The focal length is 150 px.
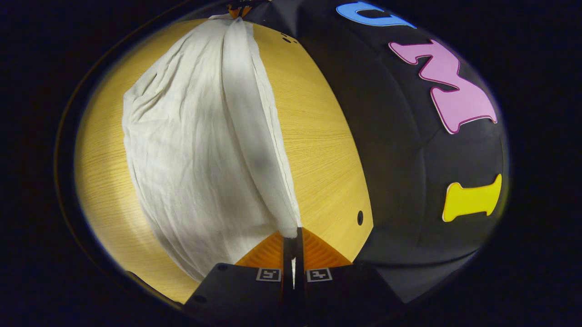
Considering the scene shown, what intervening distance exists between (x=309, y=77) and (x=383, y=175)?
16.90 inches

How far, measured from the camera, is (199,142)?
13.8cm

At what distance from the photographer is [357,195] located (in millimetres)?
397

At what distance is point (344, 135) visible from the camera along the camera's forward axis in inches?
16.57

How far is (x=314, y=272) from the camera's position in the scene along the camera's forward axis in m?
0.07

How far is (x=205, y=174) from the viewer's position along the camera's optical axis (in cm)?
13.7

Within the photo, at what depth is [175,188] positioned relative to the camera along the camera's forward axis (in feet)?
0.36

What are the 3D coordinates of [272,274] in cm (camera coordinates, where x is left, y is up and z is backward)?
(1.2, -7.3, -6.4)

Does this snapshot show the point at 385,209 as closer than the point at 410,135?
No

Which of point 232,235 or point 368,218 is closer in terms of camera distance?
point 232,235

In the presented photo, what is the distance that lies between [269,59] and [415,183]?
56.7 cm

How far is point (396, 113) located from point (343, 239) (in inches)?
16.35

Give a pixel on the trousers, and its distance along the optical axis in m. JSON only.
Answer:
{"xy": [191, 150], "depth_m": 0.130}

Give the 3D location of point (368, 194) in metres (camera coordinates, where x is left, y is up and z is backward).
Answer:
(-0.285, -0.115, -0.479)

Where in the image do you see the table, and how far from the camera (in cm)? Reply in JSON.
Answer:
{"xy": [318, 136], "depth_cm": 30.8}

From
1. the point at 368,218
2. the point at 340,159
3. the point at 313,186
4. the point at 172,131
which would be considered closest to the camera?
the point at 172,131

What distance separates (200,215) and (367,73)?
1.820ft

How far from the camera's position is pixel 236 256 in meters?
0.13

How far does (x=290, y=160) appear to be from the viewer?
0.23 meters
